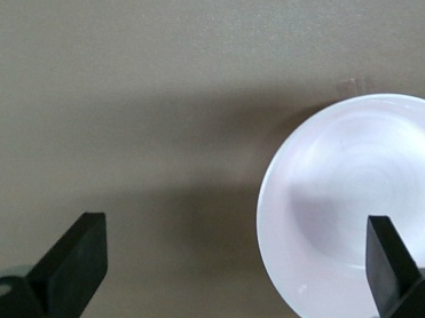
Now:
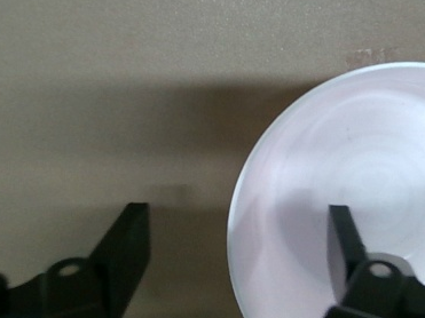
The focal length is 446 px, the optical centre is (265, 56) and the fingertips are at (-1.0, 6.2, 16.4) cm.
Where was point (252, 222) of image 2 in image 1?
[274, 215]
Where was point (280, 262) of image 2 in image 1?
[296, 244]
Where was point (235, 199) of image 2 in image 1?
[260, 199]
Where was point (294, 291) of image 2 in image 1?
[309, 265]
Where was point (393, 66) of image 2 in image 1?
[374, 97]
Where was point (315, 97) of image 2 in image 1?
[315, 120]
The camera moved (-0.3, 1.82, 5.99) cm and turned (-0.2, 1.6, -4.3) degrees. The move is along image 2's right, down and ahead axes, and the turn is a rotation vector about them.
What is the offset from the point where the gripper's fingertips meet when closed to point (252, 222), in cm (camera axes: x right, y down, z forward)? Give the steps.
Same point in image 1: (274, 215)
Lens distortion: small
With the camera's turn undone = (274, 215) rotated by (0.2, -1.6, 4.3) degrees = (250, 213)
Disparity in y = 213 - 222 = -9 px, too small to triangulate
Depth by eye ≈ 17.2 cm
Right of the camera = (x - centre x) × depth / focal length = (252 - 265) × 17.2 / 446 = -0.5 cm
Down from the camera = (y - centre y) × depth / focal length = (222 - 56) × 17.2 / 446 = 6.4 cm
From the fingertips = (right, down, depth) - fingertips = (-0.5, 6.4, 17.2) - (-1.0, 6.2, 16.4) = (0.5, 0.2, 0.8) cm
If I closed now, would that point be between the fingertips? maybe
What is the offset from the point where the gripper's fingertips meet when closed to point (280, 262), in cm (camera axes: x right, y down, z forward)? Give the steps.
Same point in image 1: (296, 244)
Lens distortion: small, but the point shifts too little to triangulate reliably
Depth by eye ≈ 17.8 cm
Right of the camera = (x - centre x) × depth / focal length = (280 - 265) × 17.8 / 446 = 0.6 cm
Down from the camera = (y - centre y) × depth / focal length = (262 - 56) × 17.8 / 446 = 8.2 cm
From the fingertips = (right, down, depth) - fingertips = (0.6, 8.2, 17.8) - (-1.0, 6.2, 16.4) = (1.6, 2.0, 1.4) cm
If I closed now, would that point be between the fingertips? no
